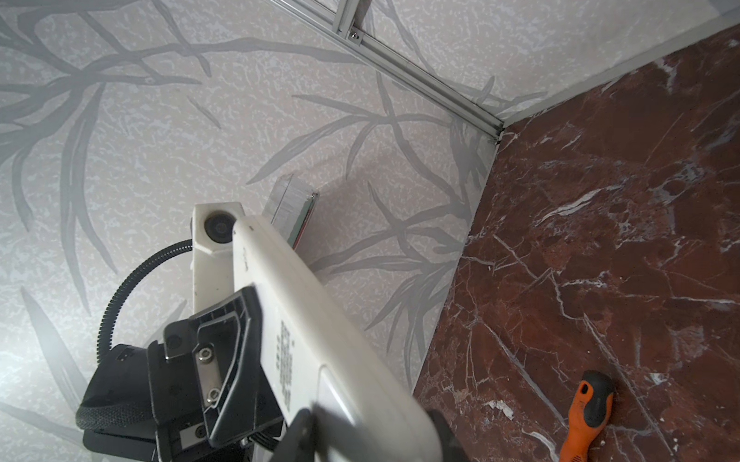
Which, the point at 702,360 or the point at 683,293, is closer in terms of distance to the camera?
the point at 702,360

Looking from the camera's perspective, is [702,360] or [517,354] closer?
[702,360]

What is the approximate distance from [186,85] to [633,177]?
0.712 meters

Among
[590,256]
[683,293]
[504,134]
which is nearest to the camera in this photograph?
[683,293]

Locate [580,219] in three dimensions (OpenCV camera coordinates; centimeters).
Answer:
(28.5, -1.3, 42.9)

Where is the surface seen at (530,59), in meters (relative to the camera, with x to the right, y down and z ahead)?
(0.275, -0.274, 0.552)

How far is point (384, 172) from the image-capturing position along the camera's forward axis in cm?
69.3

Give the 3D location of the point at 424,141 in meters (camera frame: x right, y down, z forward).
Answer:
(0.122, -0.187, 0.719)

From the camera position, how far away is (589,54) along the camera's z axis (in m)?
0.500

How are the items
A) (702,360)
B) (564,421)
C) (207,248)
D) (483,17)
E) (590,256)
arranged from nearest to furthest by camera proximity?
(207,248) < (702,360) < (564,421) < (590,256) < (483,17)

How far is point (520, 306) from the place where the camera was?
0.463 meters

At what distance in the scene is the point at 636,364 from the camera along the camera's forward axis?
308 millimetres

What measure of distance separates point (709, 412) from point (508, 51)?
1.721 ft

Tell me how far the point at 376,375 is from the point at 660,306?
36.7cm

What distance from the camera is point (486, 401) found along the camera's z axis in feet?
1.489

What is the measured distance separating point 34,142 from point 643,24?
0.933 metres

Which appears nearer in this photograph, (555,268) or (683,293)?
(683,293)

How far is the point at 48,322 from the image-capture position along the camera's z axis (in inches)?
20.60

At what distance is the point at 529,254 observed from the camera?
487 millimetres

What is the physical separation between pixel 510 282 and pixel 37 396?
82.2 centimetres

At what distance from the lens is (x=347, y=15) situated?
57.3cm

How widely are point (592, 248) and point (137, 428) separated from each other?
0.493 metres

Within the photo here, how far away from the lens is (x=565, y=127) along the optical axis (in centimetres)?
52.1
